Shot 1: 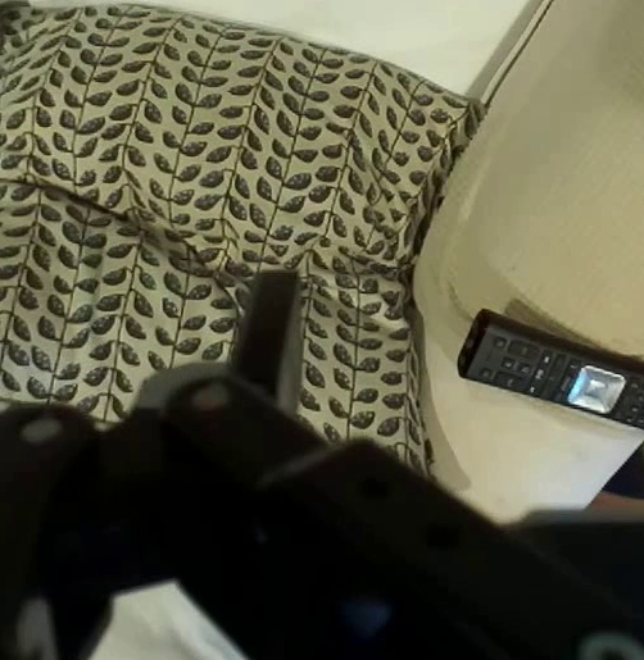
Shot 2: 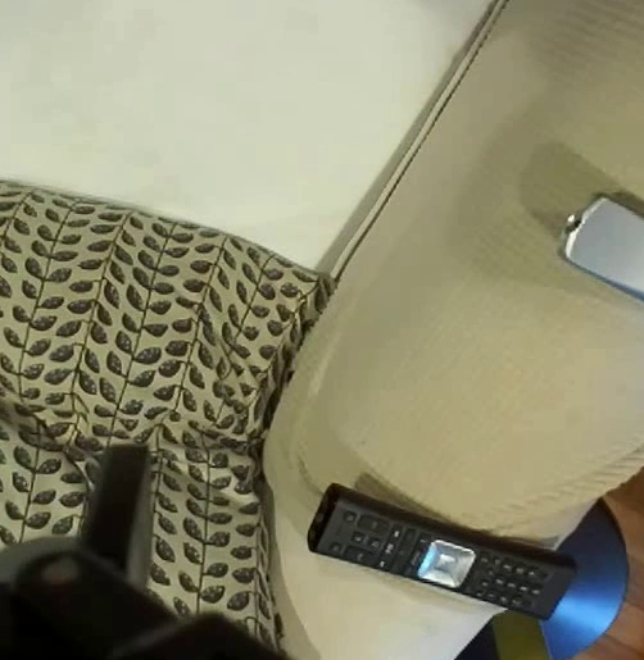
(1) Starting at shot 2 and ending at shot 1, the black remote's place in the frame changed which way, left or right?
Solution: right
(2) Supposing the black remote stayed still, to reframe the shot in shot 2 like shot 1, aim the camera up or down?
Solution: down
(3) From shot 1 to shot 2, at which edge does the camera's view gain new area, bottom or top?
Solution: top
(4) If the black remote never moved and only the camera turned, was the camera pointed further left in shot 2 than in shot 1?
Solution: no
